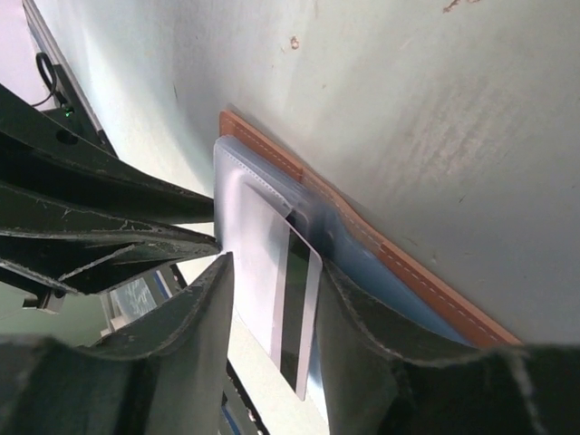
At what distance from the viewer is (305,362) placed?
6.26 inches

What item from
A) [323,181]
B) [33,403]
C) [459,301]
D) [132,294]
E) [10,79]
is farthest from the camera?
[10,79]

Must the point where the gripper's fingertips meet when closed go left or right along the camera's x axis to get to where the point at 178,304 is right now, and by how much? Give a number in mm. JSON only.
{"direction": "left", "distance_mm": 20}

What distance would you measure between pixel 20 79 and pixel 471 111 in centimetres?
84.1

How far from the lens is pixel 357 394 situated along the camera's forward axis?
0.07m

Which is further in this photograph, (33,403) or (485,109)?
(485,109)

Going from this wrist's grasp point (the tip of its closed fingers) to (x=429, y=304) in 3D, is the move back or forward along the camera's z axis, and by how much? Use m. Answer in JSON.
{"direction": "back", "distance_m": 0.035}

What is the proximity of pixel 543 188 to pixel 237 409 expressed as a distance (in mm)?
303

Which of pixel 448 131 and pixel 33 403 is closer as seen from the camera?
pixel 33 403

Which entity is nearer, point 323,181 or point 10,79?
point 323,181

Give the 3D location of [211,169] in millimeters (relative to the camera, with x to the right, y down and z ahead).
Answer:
(-43, -26, 214)

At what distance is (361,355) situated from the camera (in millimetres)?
71

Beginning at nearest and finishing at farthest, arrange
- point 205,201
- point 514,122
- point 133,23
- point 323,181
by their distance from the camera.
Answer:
point 514,122 < point 323,181 < point 205,201 < point 133,23

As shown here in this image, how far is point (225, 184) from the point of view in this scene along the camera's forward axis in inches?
6.69

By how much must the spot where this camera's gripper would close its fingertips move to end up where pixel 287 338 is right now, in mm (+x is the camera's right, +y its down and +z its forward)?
(5, 35, 17)

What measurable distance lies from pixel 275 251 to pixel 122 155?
28.4 centimetres

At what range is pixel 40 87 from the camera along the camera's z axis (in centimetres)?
72.5

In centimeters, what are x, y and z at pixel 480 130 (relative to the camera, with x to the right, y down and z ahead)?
(4.2, -1.9, 8.8)

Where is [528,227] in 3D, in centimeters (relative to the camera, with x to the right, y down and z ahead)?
(5.2, 0.2, 8.6)

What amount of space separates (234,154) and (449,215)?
0.300 ft

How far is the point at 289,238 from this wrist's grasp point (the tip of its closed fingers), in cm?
1.2

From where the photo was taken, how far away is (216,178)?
17.6cm

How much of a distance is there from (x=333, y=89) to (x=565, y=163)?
66 millimetres

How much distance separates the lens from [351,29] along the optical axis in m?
0.11

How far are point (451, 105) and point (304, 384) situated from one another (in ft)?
0.41

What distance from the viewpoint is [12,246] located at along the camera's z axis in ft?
0.54

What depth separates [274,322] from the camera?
0.560ft
